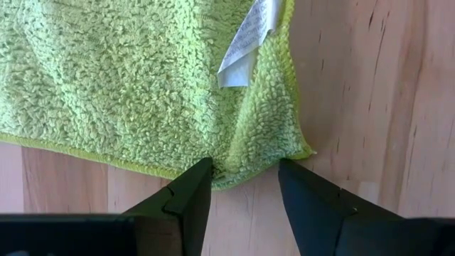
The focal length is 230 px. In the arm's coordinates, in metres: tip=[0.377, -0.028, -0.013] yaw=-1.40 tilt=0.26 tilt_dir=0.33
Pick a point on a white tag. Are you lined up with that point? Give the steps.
White tag: at (261, 20)
Where the gripper would land: (250, 170)
Error right in the picture ≈ 0.003 m
Error up in the picture ≈ 0.063 m
Picture right, in the arm's axes = (cos(yaw), sin(yaw)) = (cos(-1.40), sin(-1.40)) = (0.170, -0.985)
Picture up, in the arm's axes = (-sin(yaw), cos(yaw)) = (0.985, 0.170)
Move = error right × picture right + error up × picture up = 0.003 × (0.170, -0.985) + 0.063 × (0.985, 0.170) = (0.063, 0.008) m
New position = tip + move = (0.377, -0.028) + (0.063, 0.008) = (0.440, -0.020) m
Distance to move = √(0.063² + 0.008²) = 0.064 m
Lined up (within 0.02 m)? 0.064 ≥ 0.02, so no
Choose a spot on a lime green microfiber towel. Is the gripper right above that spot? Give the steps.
Lime green microfiber towel: at (114, 99)
Where the gripper would land: (250, 170)
Error right in the picture ≈ -0.061 m
Error up in the picture ≈ 0.034 m
Picture right, in the arm's axes = (cos(yaw), sin(yaw)) = (cos(-1.40), sin(-1.40)) = (0.170, -0.985)
Picture up, in the arm's axes = (-sin(yaw), cos(yaw)) = (0.985, 0.170)
Move = error right × picture right + error up × picture up = -0.061 × (0.170, -0.985) + 0.034 × (0.985, 0.170) = (0.023, 0.066) m
New position = tip + move = (0.377, -0.028) + (0.023, 0.066) = (0.400, 0.038) m
Distance to move = √(0.023² + 0.066²) = 0.070 m
Lined up (within 0.02 m)? 0.070 ≥ 0.02, so no
